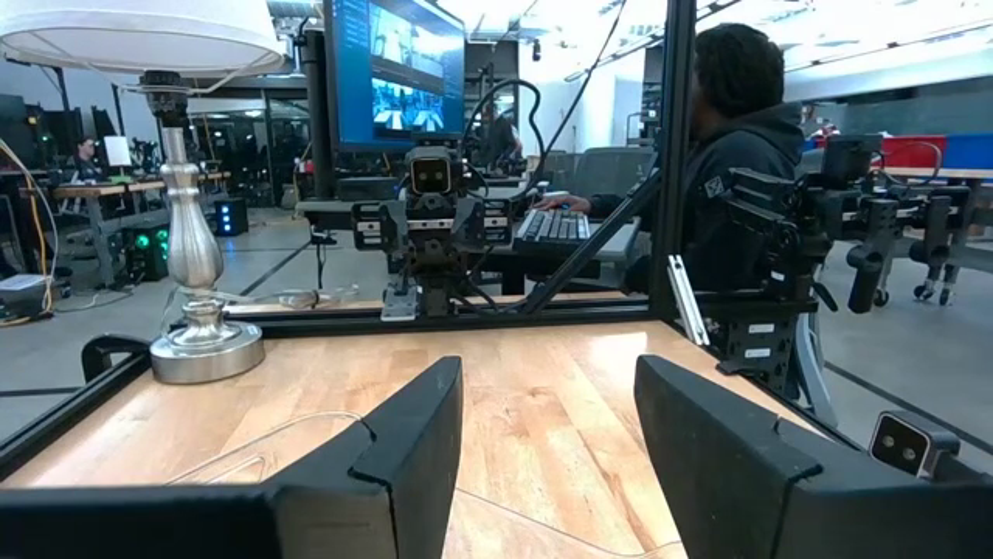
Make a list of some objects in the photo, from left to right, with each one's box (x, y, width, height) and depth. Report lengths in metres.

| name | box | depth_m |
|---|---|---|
| wooden desk | [0, 321, 810, 238] | 0.477 |
| wooden desk | [53, 172, 177, 115] | 3.888 |
| black computer tower | [123, 224, 46, 59] | 4.245 |
| silver table lamp | [141, 71, 124, 313] | 0.601 |
| white cable | [177, 284, 181, 25] | 0.849 |
| black computer tower | [214, 199, 34, 37] | 5.519 |
| computer monitor | [327, 0, 137, 151] | 1.224 |

